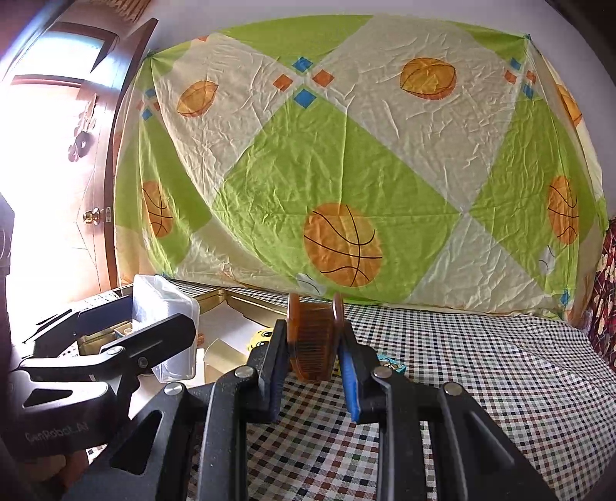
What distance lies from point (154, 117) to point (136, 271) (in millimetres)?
505

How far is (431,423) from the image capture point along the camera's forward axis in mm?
59

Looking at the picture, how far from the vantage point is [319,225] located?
45.0 centimetres

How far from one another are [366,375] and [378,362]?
0.01 m

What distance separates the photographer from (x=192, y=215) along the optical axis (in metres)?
0.54

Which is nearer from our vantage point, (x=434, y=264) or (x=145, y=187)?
(x=434, y=264)

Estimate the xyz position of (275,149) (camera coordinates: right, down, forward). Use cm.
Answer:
(-7.1, -23.6, 43.8)

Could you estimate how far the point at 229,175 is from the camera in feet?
1.55

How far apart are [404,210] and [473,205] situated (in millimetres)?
145

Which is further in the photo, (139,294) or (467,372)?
(467,372)

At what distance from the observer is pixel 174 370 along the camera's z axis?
0.358 ft

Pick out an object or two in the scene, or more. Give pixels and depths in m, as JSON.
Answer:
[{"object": "brown comb", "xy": [312, 339], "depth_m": 0.106}, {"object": "checked tablecloth", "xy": [481, 365], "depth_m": 0.253}]

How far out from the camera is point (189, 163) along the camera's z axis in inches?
19.42

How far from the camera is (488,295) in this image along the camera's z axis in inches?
15.20

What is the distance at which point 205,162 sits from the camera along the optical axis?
480mm

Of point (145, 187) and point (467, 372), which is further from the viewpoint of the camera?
point (145, 187)

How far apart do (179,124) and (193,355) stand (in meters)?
0.62

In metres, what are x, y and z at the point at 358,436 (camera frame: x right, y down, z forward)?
(0.043, 0.156, 0.173)
